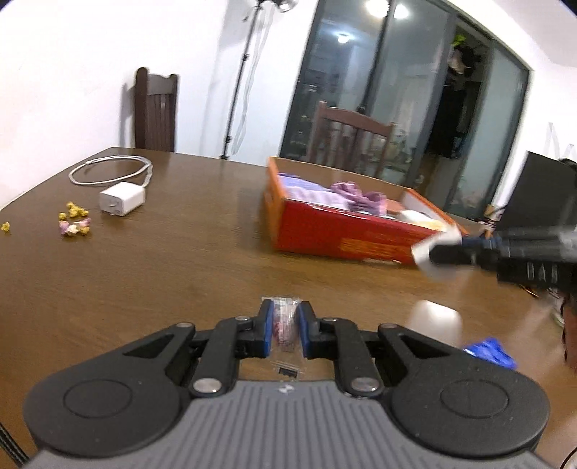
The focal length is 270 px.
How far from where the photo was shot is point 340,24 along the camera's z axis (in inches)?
60.33

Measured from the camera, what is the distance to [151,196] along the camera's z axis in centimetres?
40.1

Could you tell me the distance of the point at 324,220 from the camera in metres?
0.326

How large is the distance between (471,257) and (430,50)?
8.067 ft

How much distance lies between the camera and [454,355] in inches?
2.59

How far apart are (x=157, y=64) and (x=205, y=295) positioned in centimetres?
93.4

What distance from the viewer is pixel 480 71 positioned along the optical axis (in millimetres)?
1941

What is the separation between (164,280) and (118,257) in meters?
0.067

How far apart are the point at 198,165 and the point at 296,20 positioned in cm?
162.9

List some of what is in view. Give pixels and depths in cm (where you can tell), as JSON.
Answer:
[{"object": "small clear plastic packet", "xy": [285, 326]}, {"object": "brown table", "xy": [163, 274], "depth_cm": 25.5}]

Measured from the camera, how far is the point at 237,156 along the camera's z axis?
189.3 centimetres

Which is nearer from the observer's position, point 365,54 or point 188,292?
point 188,292

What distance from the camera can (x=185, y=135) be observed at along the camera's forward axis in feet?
4.569

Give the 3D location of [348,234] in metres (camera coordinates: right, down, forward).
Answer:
(0.079, -0.011, 0.342)

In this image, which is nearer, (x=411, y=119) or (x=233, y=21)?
(x=233, y=21)

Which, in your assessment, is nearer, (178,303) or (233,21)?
(178,303)

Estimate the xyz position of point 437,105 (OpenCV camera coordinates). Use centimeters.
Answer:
(128.4, -117.5, 183.9)

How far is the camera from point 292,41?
150.4 centimetres
